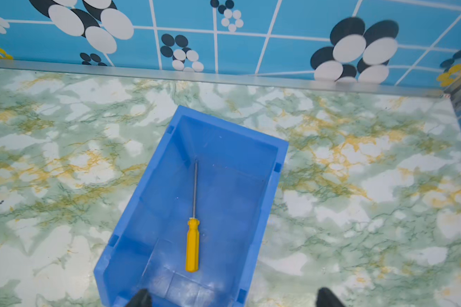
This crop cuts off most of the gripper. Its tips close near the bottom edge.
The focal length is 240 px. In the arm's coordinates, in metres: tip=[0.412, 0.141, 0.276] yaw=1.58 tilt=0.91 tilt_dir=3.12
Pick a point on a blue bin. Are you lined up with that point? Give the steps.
Blue bin: pixel (199, 301)
Spot straight below the gripper: (217, 294)
Error right in the image ≈ -0.026 m
Error up in the image ≈ -0.008 m
Image right, in the arm's axes = (cos(yaw), sin(yaw)) = (cos(1.58), sin(1.58)) = (-0.009, 1.000)
Image up, in the arm's axes = (-sin(yaw), cos(yaw)) = (-1.000, -0.009)
Move = error right × image right + error up × image up = -0.026 × (-0.009, 1.000) + (-0.008) × (-1.000, -0.009) = (0.008, -0.026) m
Target = tip + move = (0.412, 0.141) + (0.008, -0.026) = (0.420, 0.115) m
Distance to move = √(0.008² + (-0.026)²) = 0.027 m
Lined up (within 0.02 m)? 0.027 ≥ 0.02, so no
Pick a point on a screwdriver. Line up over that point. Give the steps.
Screwdriver: pixel (194, 235)
Spot straight below the gripper: (217, 294)
Error right in the image ≈ -0.034 m
Error up in the image ≈ 0.072 m
Image right, in the arm's axes = (cos(yaw), sin(yaw)) = (cos(1.58), sin(1.58)) = (-0.009, 1.000)
Image up, in the arm's axes = (-sin(yaw), cos(yaw)) = (-1.000, -0.009)
Move = error right × image right + error up × image up = -0.034 × (-0.009, 1.000) + 0.072 × (-1.000, -0.009) = (-0.072, -0.035) m
Target = tip + move = (0.412, 0.141) + (-0.072, -0.035) = (0.340, 0.106) m
Distance to move = √((-0.072)² + (-0.035)²) = 0.080 m
Lined up before moving (within 0.02 m)? 0.080 ≥ 0.02, so no
